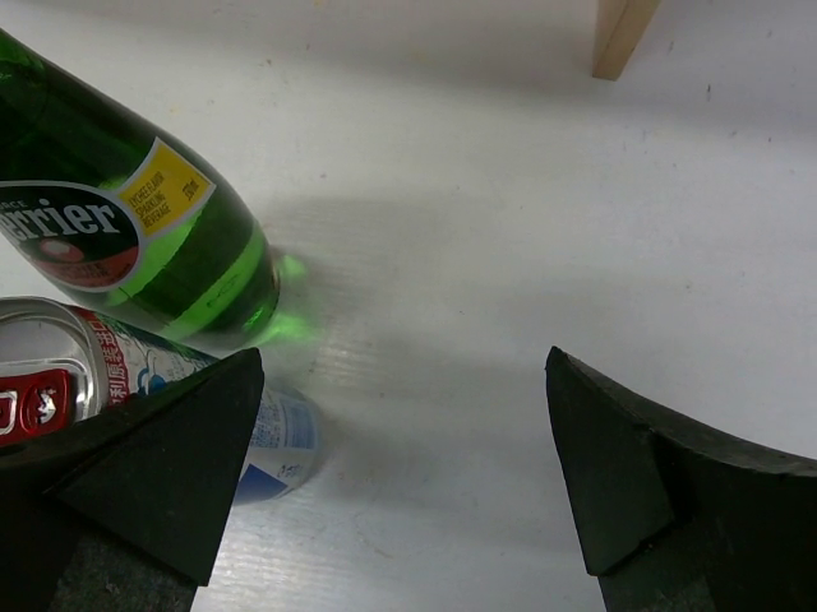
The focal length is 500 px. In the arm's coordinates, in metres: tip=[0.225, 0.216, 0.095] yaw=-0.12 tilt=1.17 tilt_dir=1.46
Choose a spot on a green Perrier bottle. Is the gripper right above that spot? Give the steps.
Green Perrier bottle: at (129, 222)
Where the gripper would land: (413, 399)
Error right in the picture ≈ -0.073 m
Error up in the picture ≈ 0.035 m
Picture right, in the arm's axes = (cos(yaw), sin(yaw)) = (cos(-0.12), sin(-0.12)) = (0.993, -0.120)
Picture up, in the arm's axes = (-sin(yaw), cos(yaw)) = (0.120, 0.993)
Move = error right × picture right + error up × picture up = -0.073 × (0.993, -0.120) + 0.035 × (0.120, 0.993) = (-0.068, 0.044) m
Target = tip + move = (0.225, 0.216) + (-0.068, 0.044) = (0.157, 0.260) m
Length of the move = √((-0.068)² + 0.044²) = 0.081 m
Lined up (within 0.02 m)? 0.081 ≥ 0.02, so no
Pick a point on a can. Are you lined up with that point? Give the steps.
Can: at (74, 362)
Where the gripper would land: (413, 399)
Error right in the picture ≈ -0.067 m
Error up in the picture ≈ -0.008 m (as if seen from straight overhead; perspective puts the point's pixel above the landing spot)
Picture right, in the arm's axes = (cos(yaw), sin(yaw)) = (cos(-0.12), sin(-0.12)) = (0.993, -0.120)
Picture up, in the arm's axes = (-sin(yaw), cos(yaw)) = (0.120, 0.993)
Move = error right × picture right + error up × picture up = -0.067 × (0.993, -0.120) + (-0.008) × (0.120, 0.993) = (-0.067, 0.000) m
Target = tip + move = (0.225, 0.216) + (-0.067, 0.000) = (0.158, 0.216) m
Length of the move = √((-0.067)² + 0.000²) = 0.067 m
Lined up (within 0.02 m)? 0.067 ≥ 0.02, so no
